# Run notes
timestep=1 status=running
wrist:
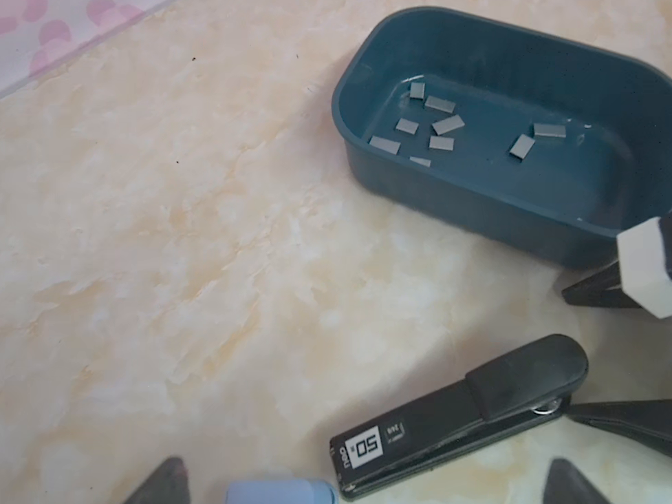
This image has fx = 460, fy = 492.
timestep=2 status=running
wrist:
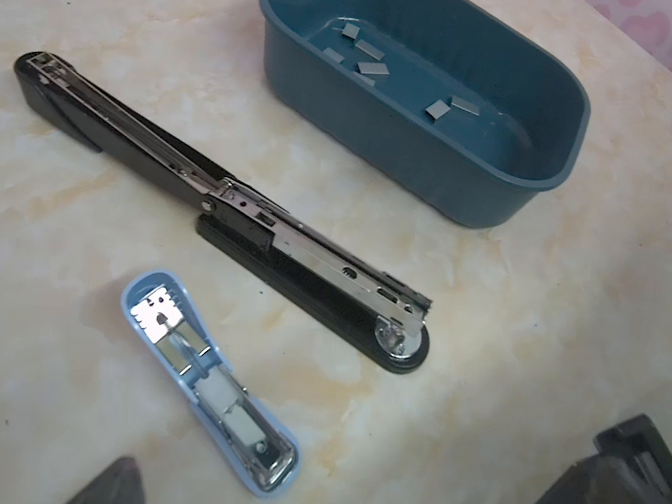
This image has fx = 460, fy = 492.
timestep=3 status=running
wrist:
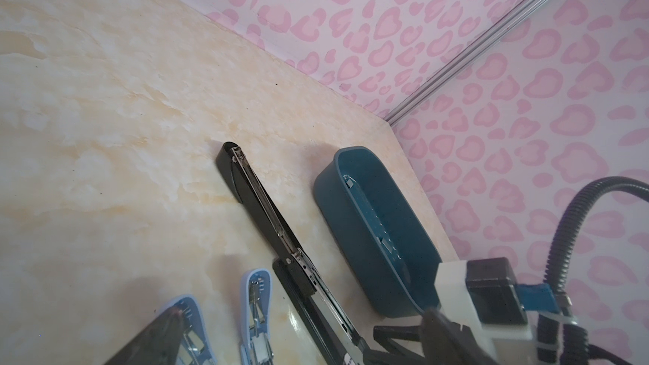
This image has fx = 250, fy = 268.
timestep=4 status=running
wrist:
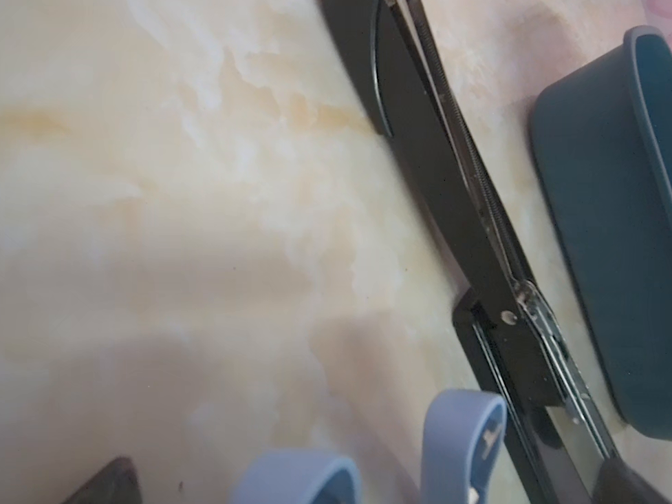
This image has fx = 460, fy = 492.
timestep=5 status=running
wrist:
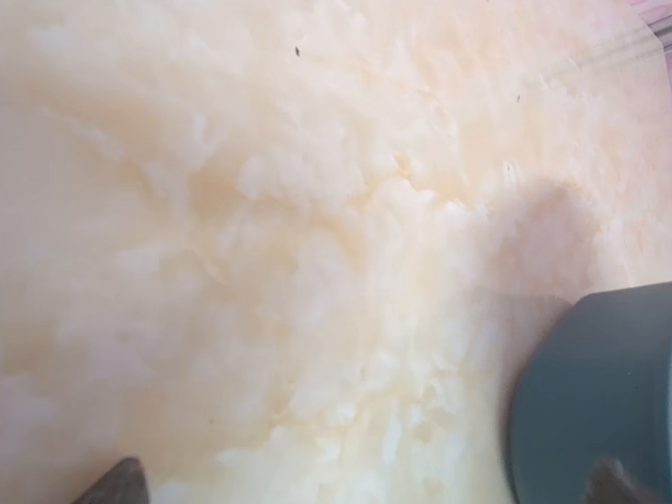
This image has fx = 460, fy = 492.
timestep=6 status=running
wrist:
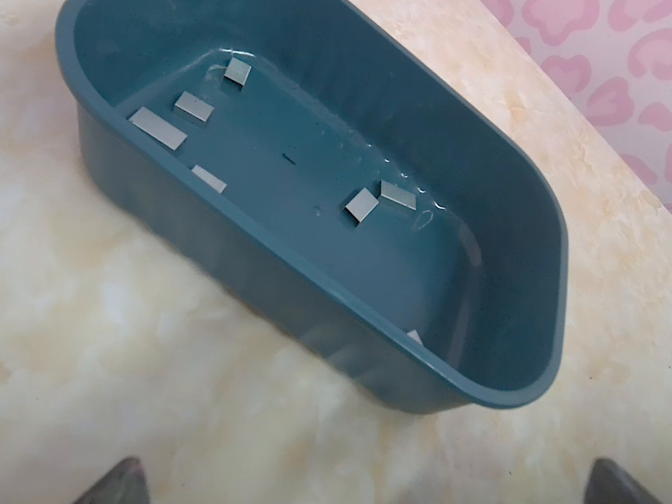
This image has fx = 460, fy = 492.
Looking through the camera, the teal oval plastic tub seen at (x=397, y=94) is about 28.4 cm away.
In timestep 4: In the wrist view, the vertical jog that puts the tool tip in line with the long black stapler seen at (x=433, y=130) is 3.8 cm up.
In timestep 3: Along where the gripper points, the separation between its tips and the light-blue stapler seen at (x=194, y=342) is 5.2 cm.
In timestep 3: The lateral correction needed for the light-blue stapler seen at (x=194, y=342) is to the left.
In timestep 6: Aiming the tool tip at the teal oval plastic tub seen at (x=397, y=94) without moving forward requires 2.5 cm to the right and 2.5 cm up.
